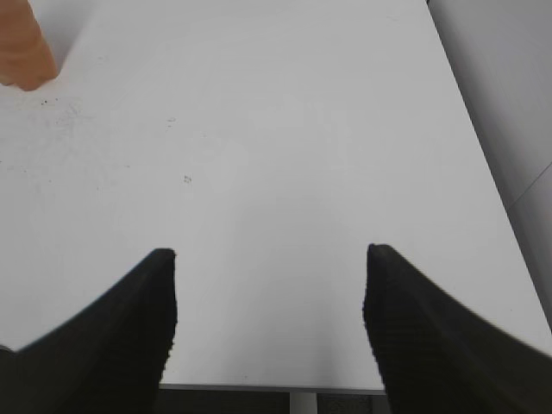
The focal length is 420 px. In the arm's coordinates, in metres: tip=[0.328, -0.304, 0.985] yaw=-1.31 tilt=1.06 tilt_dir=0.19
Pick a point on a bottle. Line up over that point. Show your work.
Bottle: pixel (21, 43)
Where the gripper would land: (233, 413)
Error right in the picture ≈ -0.228 m
Error up in the picture ≈ 0.330 m
Picture right, in the arm's axes = (cos(yaw), sin(yaw)) = (cos(-1.31), sin(-1.31)) = (0.258, -0.966)
Picture up, in the arm's axes = (-sin(yaw), cos(yaw)) = (0.966, 0.258)
Move = error right · picture right + error up · picture up = -0.228 · (0.258, -0.966) + 0.330 · (0.966, 0.258) = (0.260, 0.305) m
New position = tip + move = (0.328, -0.304) + (0.260, 0.305) = (0.588, 0.001) m
Length of the move = √(0.260² + 0.305²) = 0.401 m
Lined up already (within 0.02 m)? 0.401 ≥ 0.02, so no
